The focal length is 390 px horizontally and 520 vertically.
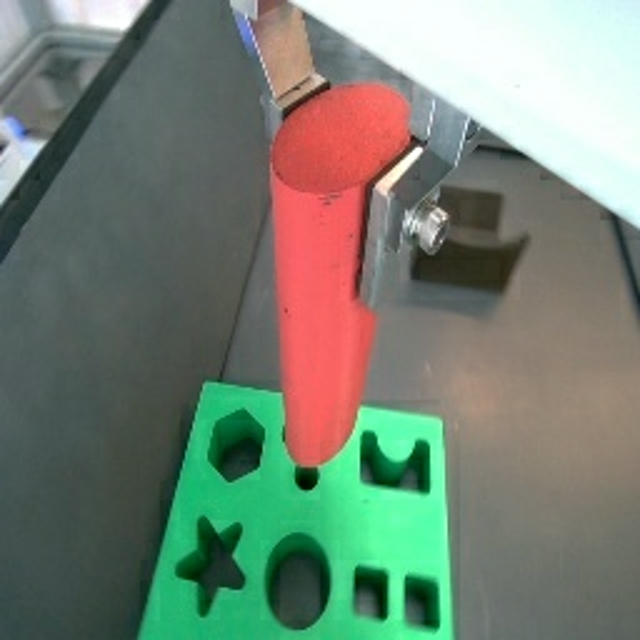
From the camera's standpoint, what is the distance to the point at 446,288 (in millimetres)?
500

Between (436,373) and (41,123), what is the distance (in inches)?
29.08

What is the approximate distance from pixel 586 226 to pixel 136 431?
61.1cm

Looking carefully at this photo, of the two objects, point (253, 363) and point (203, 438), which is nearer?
point (203, 438)

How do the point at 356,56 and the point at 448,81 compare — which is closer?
the point at 448,81

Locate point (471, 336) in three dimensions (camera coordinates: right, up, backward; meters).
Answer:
(0.190, -0.012, -0.467)

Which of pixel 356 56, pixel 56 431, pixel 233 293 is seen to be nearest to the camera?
pixel 56 431

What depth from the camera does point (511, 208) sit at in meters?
0.568

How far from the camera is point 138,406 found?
357 mm

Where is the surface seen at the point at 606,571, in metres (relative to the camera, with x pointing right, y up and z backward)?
(0.266, -0.169, -0.352)

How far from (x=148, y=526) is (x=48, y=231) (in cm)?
20.9

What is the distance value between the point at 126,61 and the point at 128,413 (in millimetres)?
299

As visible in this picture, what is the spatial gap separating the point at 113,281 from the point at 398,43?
349mm

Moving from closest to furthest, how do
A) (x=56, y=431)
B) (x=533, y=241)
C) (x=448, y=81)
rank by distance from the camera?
(x=448, y=81) < (x=56, y=431) < (x=533, y=241)

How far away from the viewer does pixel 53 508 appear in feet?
0.956

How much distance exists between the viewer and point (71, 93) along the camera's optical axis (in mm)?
740

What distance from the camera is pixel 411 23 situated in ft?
0.258

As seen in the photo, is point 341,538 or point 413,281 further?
point 413,281

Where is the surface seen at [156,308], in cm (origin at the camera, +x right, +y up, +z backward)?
(-15.7, 1.1, -39.2)

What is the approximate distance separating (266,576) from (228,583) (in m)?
0.051

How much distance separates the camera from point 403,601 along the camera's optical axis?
0.328 metres

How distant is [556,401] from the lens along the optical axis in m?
0.428

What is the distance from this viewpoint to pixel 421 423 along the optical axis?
0.362 meters
